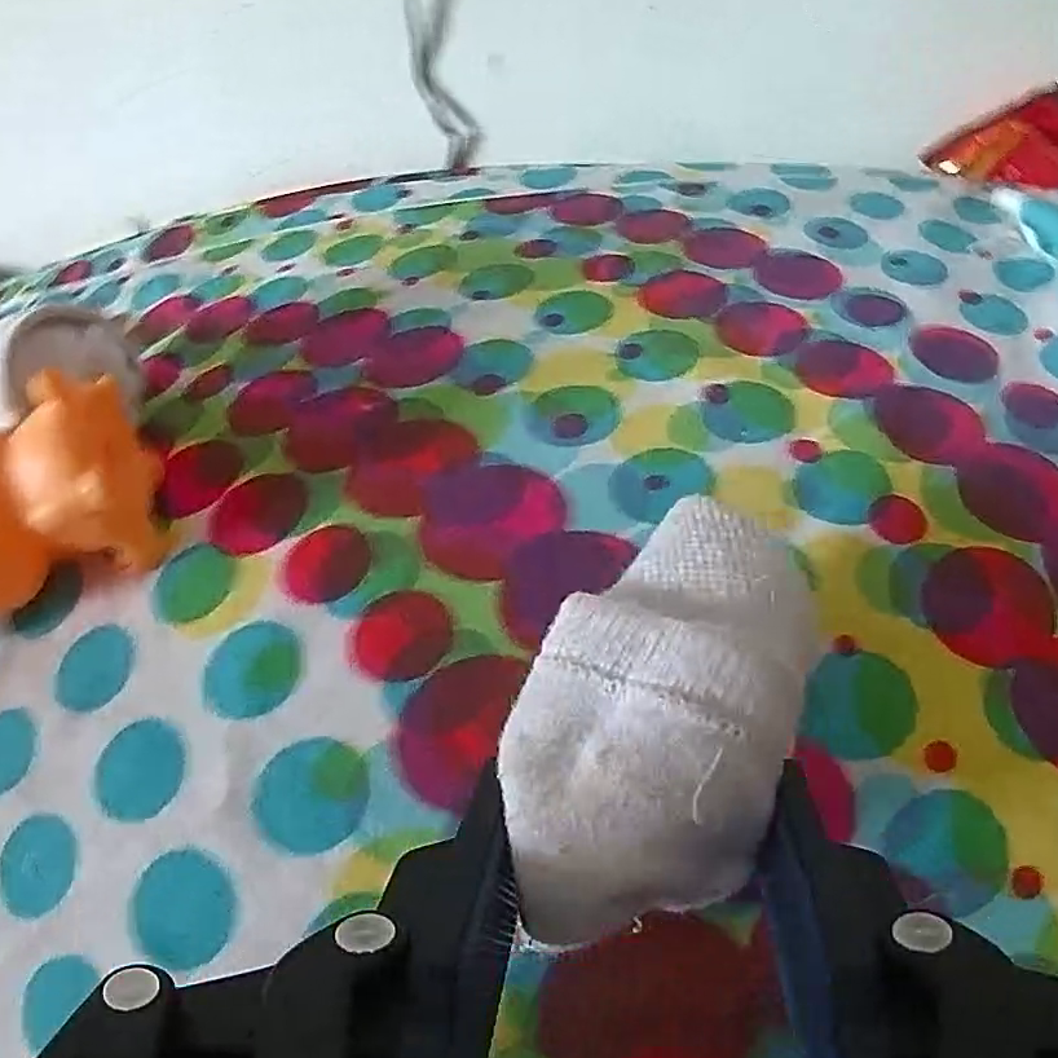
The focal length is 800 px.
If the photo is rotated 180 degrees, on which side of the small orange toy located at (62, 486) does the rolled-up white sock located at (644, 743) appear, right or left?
Left

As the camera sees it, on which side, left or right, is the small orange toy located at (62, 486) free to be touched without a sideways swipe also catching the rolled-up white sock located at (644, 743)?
Left

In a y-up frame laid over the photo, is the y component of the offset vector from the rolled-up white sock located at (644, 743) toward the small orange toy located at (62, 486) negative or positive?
Positive

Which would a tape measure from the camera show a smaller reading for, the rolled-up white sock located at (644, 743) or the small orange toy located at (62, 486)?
The rolled-up white sock

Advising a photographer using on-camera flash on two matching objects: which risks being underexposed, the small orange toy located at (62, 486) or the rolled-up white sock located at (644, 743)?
The small orange toy

